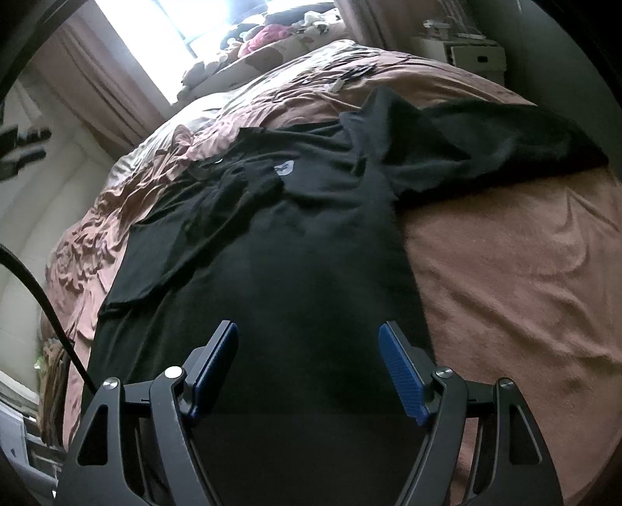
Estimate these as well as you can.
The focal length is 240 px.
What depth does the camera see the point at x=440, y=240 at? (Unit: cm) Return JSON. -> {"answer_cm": 19}
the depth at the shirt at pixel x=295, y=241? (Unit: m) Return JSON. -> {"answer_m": 0.25}
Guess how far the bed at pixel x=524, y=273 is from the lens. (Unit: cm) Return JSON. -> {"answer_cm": 14}
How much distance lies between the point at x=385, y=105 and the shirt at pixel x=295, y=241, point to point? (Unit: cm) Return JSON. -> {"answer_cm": 24}
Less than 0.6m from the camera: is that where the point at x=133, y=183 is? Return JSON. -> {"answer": false}
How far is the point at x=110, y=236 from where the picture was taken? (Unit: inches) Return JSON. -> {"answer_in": 24}
